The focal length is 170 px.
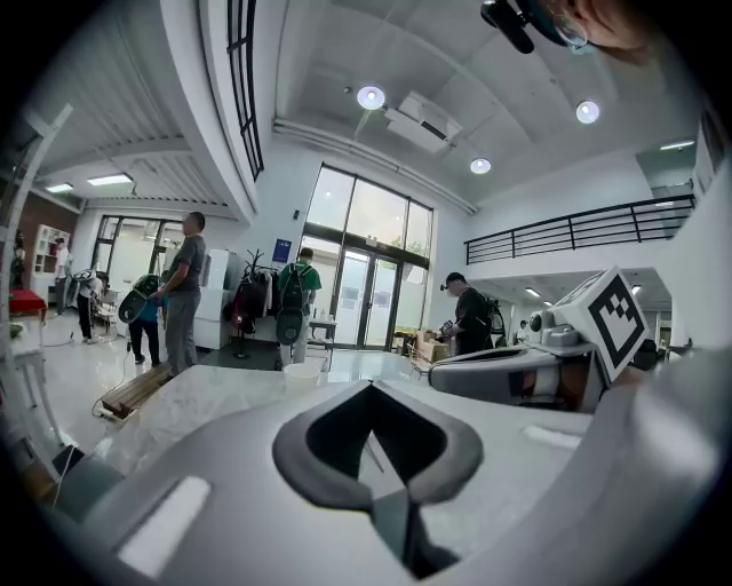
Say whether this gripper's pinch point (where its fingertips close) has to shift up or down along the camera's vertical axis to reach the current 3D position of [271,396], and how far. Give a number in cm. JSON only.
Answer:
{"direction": "down", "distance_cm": 33.5}

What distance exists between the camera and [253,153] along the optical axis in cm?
227.9

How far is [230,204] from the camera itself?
82.59 inches

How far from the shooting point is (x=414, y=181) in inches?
162.74

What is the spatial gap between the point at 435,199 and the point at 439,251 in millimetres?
1626

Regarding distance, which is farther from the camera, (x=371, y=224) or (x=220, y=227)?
(x=371, y=224)

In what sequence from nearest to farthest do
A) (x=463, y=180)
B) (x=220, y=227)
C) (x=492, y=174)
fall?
(x=220, y=227)
(x=492, y=174)
(x=463, y=180)

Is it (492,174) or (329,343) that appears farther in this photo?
(492,174)

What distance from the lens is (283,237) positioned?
315.0cm

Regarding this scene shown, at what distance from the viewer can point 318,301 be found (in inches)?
143.96

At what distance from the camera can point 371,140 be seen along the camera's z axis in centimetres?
355.0

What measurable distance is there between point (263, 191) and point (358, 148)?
2.361 metres

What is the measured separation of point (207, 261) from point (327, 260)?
236.0 centimetres

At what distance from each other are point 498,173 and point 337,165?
450.6 centimetres

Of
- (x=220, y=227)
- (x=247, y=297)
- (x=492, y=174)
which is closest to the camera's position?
(x=247, y=297)

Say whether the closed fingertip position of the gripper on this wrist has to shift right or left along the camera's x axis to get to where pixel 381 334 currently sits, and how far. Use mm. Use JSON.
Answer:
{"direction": "right", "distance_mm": 338}

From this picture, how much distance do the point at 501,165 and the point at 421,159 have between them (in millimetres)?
2317

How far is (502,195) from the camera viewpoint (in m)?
3.792

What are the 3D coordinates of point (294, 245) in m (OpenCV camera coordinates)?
(-1.461, -0.987, 3.243)

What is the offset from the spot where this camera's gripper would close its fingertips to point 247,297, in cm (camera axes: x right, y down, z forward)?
(-175.8, -1.9, 212.3)

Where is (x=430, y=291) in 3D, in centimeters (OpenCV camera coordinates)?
(170.0, -9.1, 449.6)

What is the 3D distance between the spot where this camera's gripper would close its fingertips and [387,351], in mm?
4374

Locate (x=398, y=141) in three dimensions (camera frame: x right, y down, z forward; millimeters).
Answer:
(845, -4172, 3746)

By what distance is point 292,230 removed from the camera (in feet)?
10.578

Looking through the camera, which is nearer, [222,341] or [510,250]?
[222,341]

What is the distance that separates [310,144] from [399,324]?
5071 mm

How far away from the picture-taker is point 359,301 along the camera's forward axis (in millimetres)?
4030
